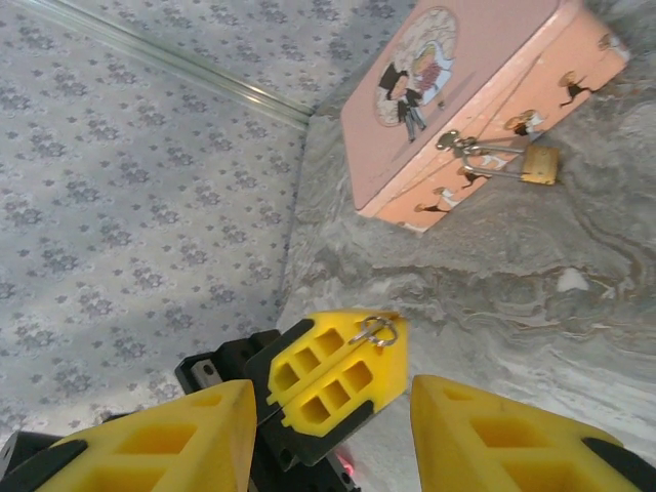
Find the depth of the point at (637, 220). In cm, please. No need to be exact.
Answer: Approx. 26 cm.
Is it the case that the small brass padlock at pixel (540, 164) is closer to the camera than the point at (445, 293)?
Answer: Yes.
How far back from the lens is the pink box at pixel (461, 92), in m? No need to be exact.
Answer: Approx. 0.32 m.
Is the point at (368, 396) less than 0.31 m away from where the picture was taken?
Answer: Yes.
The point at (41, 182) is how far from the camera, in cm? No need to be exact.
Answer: Approx. 62 cm.
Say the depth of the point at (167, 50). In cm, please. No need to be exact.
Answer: Approx. 75 cm.
